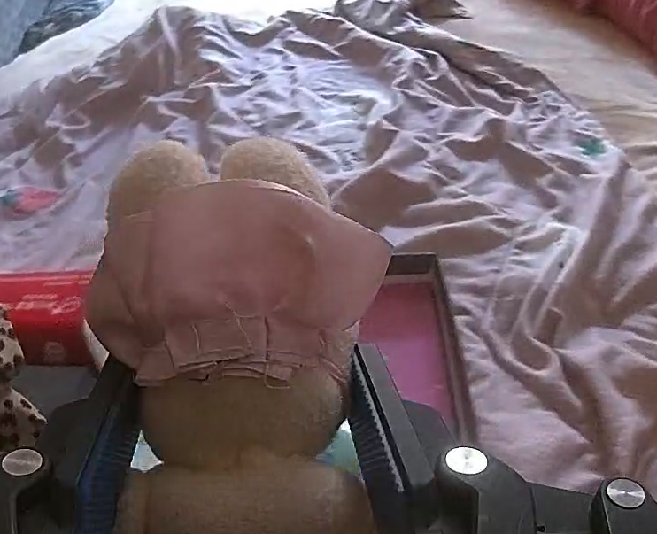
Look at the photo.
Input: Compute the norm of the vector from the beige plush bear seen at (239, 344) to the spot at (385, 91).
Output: Around 65cm.
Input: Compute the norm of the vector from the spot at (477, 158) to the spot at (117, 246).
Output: Around 51cm.
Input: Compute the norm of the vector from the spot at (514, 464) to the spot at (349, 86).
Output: Around 58cm.
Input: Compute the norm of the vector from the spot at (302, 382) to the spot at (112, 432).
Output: Around 4cm.
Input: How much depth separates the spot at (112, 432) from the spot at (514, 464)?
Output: Approximately 20cm.
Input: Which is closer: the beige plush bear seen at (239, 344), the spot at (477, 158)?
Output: Looks like the beige plush bear seen at (239, 344).
